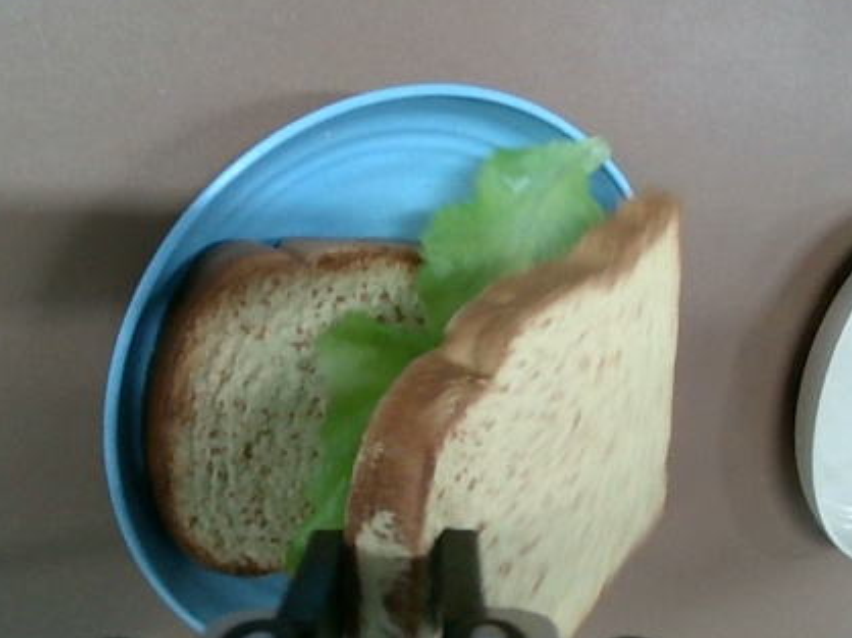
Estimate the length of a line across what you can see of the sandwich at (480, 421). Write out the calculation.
True size: about 13.2 cm
Edges: (287, 244), (626, 555)
Apparent size = sqrt((626 - 287)^2 + (555 - 244)^2) = 460 px
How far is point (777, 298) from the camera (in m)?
0.365
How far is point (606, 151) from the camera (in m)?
0.215
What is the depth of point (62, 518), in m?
0.236
